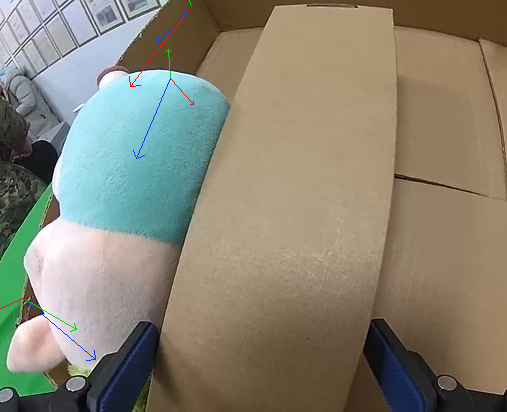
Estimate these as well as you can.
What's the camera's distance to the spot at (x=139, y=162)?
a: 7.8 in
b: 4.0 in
b
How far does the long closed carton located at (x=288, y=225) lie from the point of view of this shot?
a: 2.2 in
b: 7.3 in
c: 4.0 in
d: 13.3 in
c
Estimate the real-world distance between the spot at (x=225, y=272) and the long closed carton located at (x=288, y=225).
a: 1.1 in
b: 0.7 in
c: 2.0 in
a
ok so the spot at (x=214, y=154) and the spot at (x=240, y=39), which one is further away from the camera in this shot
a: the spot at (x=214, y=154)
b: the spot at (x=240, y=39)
b
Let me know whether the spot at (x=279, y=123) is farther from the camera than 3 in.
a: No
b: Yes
b
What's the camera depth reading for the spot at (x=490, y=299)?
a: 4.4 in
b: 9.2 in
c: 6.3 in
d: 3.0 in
a
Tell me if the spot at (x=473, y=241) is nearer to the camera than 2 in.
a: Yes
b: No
b
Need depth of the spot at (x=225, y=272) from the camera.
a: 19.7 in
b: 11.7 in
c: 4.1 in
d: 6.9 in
c
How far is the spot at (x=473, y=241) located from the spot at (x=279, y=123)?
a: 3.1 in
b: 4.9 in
b
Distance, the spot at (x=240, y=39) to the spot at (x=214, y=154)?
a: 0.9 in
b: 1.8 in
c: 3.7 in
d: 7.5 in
d
